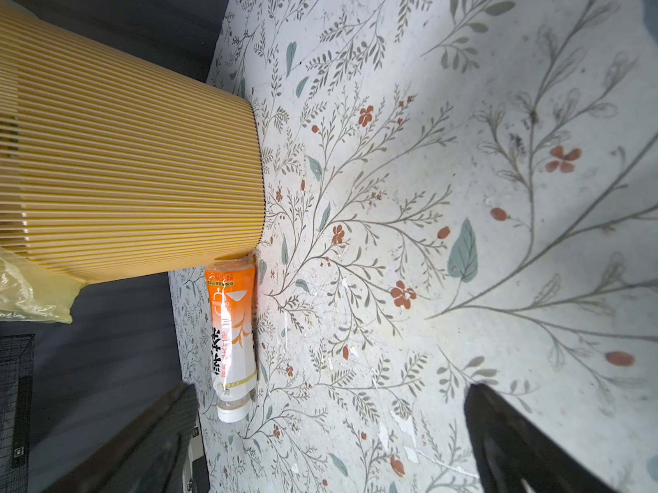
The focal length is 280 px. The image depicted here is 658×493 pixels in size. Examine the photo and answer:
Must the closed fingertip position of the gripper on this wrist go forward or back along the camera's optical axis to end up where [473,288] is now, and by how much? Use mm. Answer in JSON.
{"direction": "forward", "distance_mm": 57}

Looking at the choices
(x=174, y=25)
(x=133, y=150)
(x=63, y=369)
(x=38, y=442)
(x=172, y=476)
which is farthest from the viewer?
(x=63, y=369)

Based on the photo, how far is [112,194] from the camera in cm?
23.9

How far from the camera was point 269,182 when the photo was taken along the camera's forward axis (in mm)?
325

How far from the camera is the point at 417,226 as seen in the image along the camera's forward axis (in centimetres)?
17.8

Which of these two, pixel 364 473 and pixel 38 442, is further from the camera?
pixel 38 442

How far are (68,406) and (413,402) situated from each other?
32.28 inches

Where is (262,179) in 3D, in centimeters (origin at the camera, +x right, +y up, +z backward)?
(-8.1, 7.7, -33.8)

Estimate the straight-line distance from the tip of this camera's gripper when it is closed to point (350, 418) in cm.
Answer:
16.7

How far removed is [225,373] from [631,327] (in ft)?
1.15

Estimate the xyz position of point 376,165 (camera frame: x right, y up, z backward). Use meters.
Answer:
(0.035, 0.055, -0.201)

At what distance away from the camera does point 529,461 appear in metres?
0.07

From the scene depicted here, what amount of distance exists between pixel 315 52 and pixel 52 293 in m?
0.30

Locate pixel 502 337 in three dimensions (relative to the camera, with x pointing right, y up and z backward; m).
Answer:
(0.090, -0.044, -0.143)

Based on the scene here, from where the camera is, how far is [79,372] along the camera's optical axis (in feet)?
2.21

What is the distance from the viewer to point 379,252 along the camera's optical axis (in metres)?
0.20

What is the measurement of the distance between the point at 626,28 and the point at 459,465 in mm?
212

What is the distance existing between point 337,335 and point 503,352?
133 millimetres

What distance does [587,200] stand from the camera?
11.5 centimetres

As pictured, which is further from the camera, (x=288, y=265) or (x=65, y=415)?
(x=65, y=415)

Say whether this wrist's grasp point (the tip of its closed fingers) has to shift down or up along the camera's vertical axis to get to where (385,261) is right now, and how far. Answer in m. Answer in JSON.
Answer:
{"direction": "up", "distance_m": 0.039}

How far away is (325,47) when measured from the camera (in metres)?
0.24

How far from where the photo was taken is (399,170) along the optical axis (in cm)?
18.6

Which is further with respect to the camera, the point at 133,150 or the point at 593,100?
the point at 133,150

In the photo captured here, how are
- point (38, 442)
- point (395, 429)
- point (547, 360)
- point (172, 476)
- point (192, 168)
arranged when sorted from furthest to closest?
point (38, 442), point (192, 168), point (395, 429), point (547, 360), point (172, 476)

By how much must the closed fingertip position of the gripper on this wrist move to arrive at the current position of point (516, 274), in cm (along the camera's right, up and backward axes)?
(9.3, 3.6, -4.1)

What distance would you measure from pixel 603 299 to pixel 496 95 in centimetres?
10.0
